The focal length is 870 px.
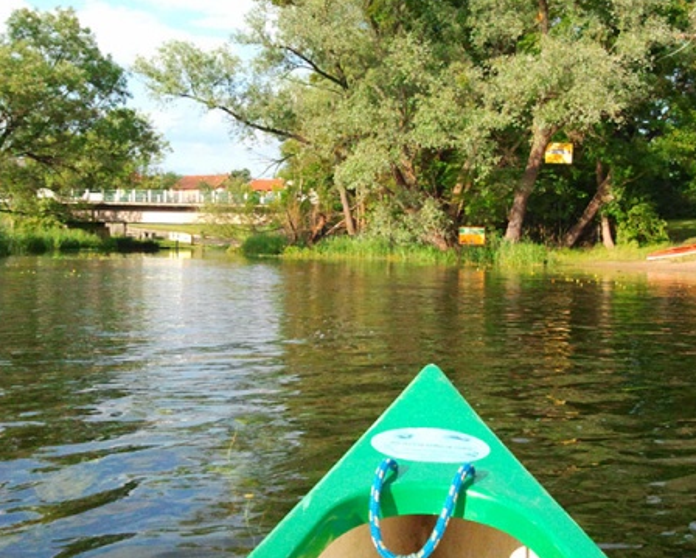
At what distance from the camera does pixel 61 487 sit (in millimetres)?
4480

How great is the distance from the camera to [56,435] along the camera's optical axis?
216 inches

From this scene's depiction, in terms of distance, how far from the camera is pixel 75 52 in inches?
1595

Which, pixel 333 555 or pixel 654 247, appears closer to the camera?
pixel 333 555

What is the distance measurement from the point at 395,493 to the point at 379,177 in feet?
76.6

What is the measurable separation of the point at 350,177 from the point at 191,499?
20.0 meters

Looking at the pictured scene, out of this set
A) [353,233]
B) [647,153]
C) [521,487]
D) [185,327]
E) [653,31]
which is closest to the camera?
[521,487]

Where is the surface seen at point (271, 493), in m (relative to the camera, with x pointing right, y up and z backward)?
(-0.38, -1.06, -4.35)

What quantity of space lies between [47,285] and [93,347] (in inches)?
314

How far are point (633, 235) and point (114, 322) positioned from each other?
20000 mm

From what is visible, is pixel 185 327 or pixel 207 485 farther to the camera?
pixel 185 327

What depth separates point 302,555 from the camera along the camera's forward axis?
7.63 feet

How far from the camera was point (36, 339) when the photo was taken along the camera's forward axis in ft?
31.2

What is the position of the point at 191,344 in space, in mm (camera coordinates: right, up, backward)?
(-1655, -690, -9328)

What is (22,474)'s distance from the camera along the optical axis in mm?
4680

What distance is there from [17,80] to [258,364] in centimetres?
3168

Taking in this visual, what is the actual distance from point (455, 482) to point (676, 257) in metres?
22.8

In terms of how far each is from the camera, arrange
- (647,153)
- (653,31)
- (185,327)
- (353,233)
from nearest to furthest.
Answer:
(185,327)
(653,31)
(647,153)
(353,233)

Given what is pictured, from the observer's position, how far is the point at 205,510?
4.15 metres

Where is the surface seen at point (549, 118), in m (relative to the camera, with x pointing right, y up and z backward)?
(5.21, 4.14, -22.21)

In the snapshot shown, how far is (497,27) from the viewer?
2386 centimetres

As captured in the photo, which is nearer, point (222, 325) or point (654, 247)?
point (222, 325)

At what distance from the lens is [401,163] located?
82.5 feet
